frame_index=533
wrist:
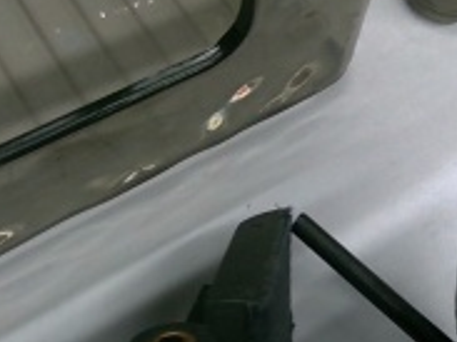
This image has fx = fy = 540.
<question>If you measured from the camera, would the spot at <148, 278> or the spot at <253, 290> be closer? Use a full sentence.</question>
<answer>Comparing the spot at <148, 278> and the spot at <253, 290>, the smaller distance from the camera belongs to the spot at <253, 290>.</answer>
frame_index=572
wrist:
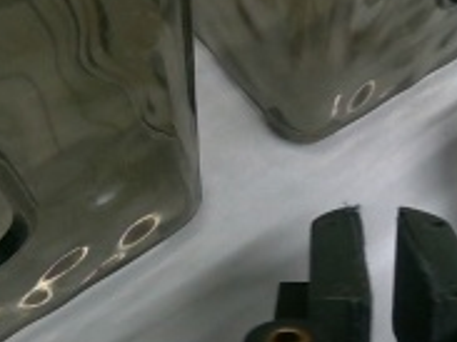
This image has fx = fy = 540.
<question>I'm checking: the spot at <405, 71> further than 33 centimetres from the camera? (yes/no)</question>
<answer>no</answer>
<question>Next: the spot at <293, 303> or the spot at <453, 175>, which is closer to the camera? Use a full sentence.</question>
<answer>Between the spot at <293, 303> and the spot at <453, 175>, the lens is nearest to the spot at <293, 303>.</answer>
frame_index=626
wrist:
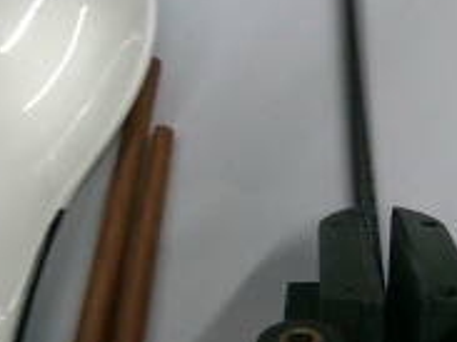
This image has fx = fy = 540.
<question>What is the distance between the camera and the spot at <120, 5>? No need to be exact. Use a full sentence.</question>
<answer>From the viewpoint of this photo, the spot at <120, 5> is 12 centimetres away.</answer>
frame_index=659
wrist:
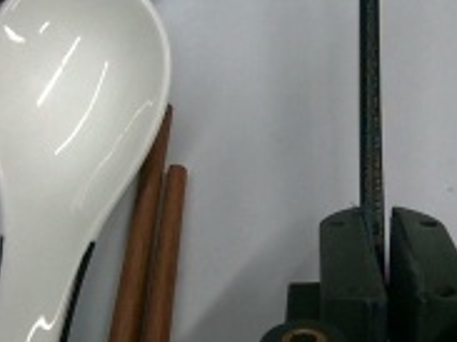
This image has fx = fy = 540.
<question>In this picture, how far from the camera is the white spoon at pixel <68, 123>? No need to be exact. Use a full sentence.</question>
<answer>The white spoon at pixel <68, 123> sits 13 centimetres from the camera.</answer>
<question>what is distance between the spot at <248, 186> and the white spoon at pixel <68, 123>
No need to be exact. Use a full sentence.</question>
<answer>The spot at <248, 186> and the white spoon at pixel <68, 123> sit about 4 centimetres from each other.</answer>
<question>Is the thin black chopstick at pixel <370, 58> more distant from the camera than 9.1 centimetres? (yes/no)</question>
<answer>yes</answer>
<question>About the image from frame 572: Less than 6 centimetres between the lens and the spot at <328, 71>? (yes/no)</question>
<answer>no</answer>
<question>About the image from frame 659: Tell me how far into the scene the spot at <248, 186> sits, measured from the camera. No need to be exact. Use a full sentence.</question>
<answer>The picture puts the spot at <248, 186> at a depth of 14 centimetres.</answer>
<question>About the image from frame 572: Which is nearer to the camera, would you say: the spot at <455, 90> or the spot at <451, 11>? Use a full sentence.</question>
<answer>Between the spot at <455, 90> and the spot at <451, 11>, the lens is nearest to the spot at <451, 11>.</answer>
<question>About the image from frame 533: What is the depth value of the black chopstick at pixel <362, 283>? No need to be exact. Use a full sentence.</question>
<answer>From where the picture was taken, the black chopstick at pixel <362, 283> is about 11 centimetres away.</answer>
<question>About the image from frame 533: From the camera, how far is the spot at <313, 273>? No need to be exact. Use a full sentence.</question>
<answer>The range from the camera to the spot at <313, 273> is 11 centimetres.</answer>
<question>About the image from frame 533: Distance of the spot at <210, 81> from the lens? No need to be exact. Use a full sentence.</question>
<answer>The spot at <210, 81> is at a depth of 10 centimetres.</answer>
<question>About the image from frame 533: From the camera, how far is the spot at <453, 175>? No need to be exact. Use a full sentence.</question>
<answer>The spot at <453, 175> is at a depth of 12 centimetres.</answer>
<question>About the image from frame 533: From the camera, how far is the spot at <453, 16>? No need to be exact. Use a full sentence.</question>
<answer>The spot at <453, 16> lies at roughly 14 centimetres from the camera.</answer>
